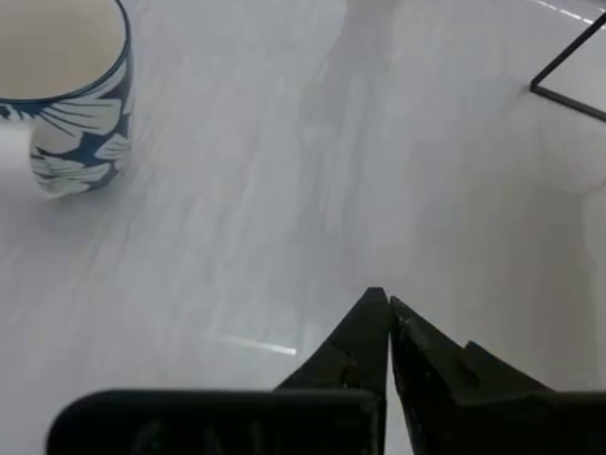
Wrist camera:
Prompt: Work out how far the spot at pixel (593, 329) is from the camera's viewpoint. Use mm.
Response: 333

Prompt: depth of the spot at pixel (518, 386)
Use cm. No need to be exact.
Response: 6

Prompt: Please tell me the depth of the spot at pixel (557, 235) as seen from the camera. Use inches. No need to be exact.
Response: 14

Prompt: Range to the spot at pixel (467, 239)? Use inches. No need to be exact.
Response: 13

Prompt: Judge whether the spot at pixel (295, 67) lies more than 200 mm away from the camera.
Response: Yes

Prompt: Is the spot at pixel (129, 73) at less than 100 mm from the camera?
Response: No

